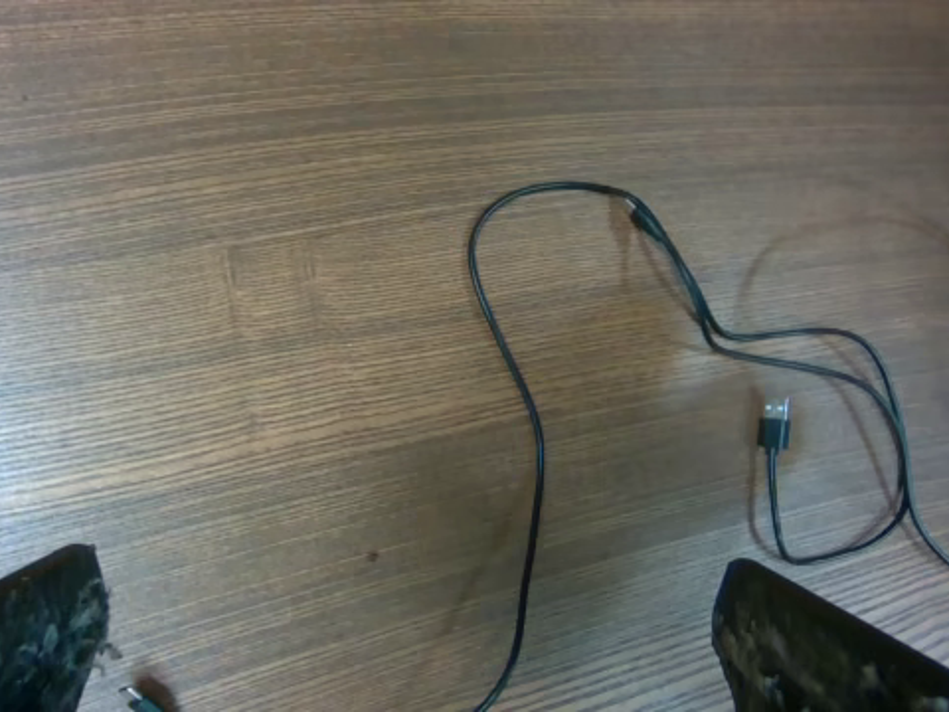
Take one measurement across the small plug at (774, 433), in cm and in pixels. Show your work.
True span ≈ 2.8 cm
Opposite edges: (774, 402), (774, 451)
Span in the image = 451 − 402 = 49 px
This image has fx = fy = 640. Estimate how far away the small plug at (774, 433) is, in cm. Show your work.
Depth = focal length × true span ÷ span in the image = 640 × 2.8 ÷ 49 = 36.6 cm
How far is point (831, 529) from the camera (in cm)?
36.3
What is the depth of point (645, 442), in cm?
33.7
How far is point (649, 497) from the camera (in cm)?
33.4
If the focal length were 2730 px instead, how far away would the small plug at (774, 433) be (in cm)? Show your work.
Depth = focal length × true span ÷ span in the image = 2730 × 2.8 ÷ 49 = 156.0 cm
